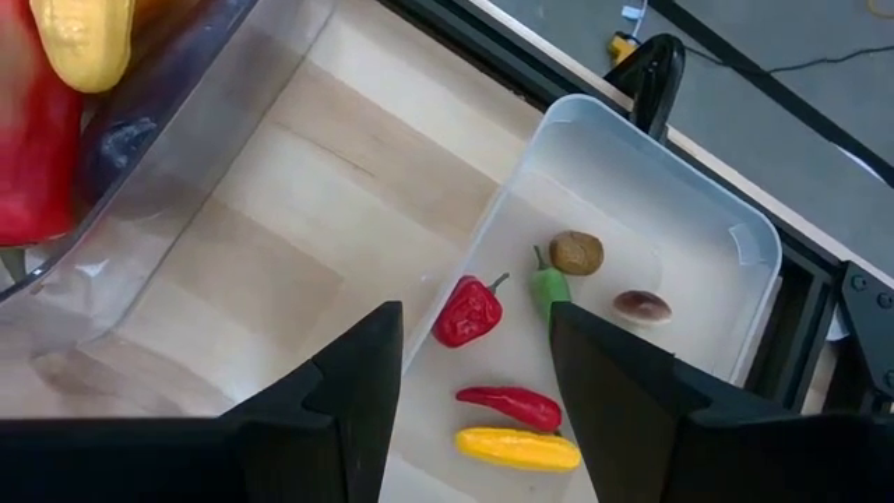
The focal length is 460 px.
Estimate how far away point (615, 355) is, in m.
0.08
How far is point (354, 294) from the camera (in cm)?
22.9
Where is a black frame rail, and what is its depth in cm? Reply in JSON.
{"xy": [451, 20], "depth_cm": 24.4}
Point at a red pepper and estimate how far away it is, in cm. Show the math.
Position in the image: (470, 315)
Endpoints: (452, 295), (498, 322)
Span in the image = √((498 - 452)² + (322 - 295)²) = 53 px
True span ≈ 2.6 cm
Depth = focal length · true span / span in the image = 460 · 2.6 / 53 = 22.6 cm
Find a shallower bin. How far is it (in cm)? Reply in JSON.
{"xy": [601, 182], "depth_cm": 24.7}
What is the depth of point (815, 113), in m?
1.50
